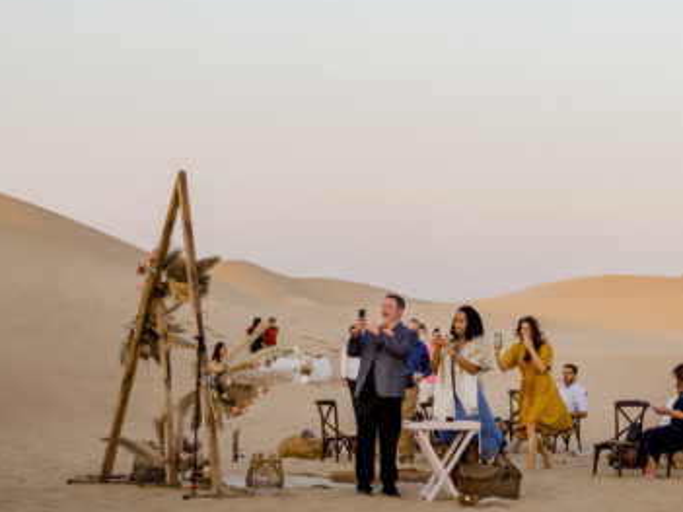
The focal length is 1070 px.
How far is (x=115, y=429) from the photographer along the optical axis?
11.0 meters

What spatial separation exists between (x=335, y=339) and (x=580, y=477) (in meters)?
28.2

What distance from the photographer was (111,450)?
1102cm

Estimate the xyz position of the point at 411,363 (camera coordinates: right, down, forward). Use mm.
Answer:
(743, 1136, 11309)

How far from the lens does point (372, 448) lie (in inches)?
418

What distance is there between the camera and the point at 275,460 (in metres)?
10.6

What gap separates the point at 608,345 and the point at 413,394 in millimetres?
42941

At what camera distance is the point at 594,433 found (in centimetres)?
1911

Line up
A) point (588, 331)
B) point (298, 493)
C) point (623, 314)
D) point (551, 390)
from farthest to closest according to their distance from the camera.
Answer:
point (623, 314) > point (588, 331) > point (551, 390) > point (298, 493)

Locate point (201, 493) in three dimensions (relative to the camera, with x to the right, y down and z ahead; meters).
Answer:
(-1.36, 2.31, 10.39)

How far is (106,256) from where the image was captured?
5839 cm

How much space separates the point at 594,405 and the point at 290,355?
7.79 m

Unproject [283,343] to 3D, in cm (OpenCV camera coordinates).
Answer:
(-195, 293, 3571)

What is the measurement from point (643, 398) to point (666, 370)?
6335 mm

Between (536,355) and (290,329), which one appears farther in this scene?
(290,329)

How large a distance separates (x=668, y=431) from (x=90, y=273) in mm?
33814

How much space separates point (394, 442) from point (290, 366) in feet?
49.0

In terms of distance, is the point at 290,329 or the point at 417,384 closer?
the point at 417,384

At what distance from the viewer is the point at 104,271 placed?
46.2 metres

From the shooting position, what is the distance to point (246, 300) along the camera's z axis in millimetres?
63710

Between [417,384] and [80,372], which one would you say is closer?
[417,384]

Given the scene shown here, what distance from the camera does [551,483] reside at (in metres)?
11.8

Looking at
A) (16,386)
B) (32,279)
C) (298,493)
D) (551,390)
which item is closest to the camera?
(298,493)
